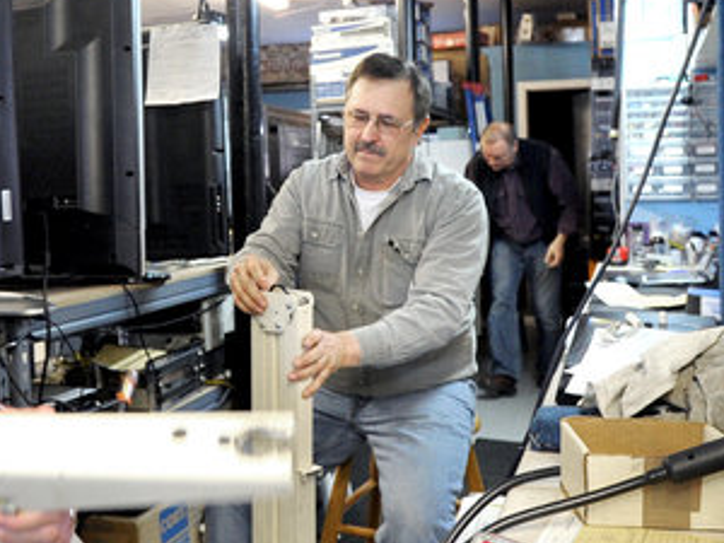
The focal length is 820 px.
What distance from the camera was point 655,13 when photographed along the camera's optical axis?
12.6ft

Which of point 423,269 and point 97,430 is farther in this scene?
point 423,269

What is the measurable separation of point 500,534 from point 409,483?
1027mm

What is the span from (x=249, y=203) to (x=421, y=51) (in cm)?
308

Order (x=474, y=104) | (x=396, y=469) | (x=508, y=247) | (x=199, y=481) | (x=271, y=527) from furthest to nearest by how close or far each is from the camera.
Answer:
(x=474, y=104) → (x=508, y=247) → (x=396, y=469) → (x=271, y=527) → (x=199, y=481)

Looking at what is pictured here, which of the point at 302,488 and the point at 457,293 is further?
the point at 457,293

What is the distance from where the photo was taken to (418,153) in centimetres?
239

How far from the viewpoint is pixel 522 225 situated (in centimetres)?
497

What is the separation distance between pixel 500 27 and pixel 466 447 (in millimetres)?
7892

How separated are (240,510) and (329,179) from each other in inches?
35.4

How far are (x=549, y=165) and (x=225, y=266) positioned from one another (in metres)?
3.23

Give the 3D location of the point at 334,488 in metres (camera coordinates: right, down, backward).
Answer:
(-0.08, 0.51, -2.07)

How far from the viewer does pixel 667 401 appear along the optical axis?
1.23 meters

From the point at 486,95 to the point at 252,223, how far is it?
5.27m

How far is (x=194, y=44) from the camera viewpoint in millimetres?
2012

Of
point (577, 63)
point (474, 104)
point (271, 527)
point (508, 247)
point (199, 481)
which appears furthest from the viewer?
point (577, 63)

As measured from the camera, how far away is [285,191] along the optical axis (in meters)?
2.32

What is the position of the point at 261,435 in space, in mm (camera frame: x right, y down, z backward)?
(-68, 104, -544)

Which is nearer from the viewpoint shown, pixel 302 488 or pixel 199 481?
pixel 199 481

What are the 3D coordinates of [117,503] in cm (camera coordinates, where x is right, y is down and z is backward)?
(-17, 16, -57)

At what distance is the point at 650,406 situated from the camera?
1226 mm

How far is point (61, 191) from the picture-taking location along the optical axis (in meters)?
1.66

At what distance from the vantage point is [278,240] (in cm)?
225
